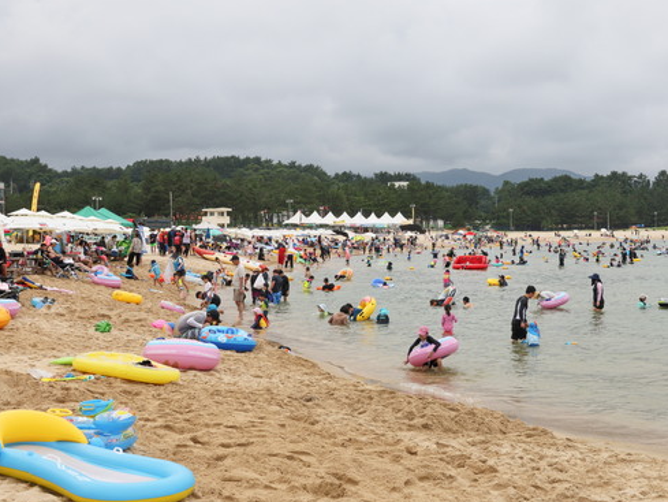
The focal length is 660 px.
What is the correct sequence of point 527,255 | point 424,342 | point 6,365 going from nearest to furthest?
point 6,365 → point 424,342 → point 527,255

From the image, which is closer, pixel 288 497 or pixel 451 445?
pixel 288 497

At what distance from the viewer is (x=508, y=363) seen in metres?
13.5

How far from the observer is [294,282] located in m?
34.1

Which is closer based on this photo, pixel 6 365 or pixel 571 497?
pixel 571 497

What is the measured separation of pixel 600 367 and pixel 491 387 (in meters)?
3.31

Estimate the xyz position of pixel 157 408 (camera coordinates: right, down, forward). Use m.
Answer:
(-1.85, 1.65, 7.09)

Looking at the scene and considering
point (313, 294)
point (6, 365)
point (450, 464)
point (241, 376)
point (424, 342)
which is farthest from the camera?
point (313, 294)

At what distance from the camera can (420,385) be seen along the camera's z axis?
1133 centimetres

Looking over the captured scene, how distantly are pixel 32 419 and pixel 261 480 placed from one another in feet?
5.73

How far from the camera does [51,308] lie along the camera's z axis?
1371cm

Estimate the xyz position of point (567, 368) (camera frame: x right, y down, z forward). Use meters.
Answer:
(4.65, 2.34, 13.03)

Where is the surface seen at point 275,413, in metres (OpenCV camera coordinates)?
(-0.65, 1.81, 7.42)

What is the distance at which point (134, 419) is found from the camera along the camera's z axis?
5652 millimetres

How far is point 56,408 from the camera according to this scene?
6365 mm

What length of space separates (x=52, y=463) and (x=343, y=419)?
3714 millimetres

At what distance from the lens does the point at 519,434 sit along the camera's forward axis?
759cm

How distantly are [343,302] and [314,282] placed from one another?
8.76 meters

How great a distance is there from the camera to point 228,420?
6.77m

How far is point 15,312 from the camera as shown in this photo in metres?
12.3

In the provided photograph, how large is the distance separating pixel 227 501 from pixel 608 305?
23329mm

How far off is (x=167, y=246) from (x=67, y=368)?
2939cm

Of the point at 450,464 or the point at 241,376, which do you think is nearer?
the point at 450,464
